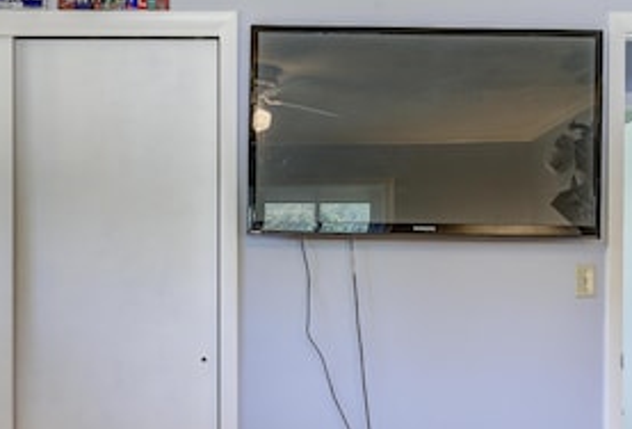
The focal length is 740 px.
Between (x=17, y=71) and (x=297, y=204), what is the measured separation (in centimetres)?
108

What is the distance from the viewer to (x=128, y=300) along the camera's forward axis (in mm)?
2512

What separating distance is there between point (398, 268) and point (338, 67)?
0.69 metres

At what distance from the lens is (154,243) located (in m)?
2.54

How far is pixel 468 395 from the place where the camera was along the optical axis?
2.54 meters

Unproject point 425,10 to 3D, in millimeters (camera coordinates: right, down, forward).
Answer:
(353, -669, 2648)

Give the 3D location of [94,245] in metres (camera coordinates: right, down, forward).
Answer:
(-0.77, 0.11, 2.52)

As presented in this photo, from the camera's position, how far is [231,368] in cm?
244

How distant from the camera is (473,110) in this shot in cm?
257

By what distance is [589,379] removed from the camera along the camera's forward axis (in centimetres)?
258

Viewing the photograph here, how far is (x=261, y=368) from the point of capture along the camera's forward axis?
2.48 metres

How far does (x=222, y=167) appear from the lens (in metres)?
2.52

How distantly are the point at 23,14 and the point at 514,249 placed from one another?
184 cm

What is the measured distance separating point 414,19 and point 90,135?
1165 millimetres

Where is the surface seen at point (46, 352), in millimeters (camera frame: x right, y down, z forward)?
(-936, 477, 2467)

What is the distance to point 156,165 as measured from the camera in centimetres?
257

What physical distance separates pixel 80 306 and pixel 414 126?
1.28m

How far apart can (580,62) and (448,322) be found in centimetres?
96
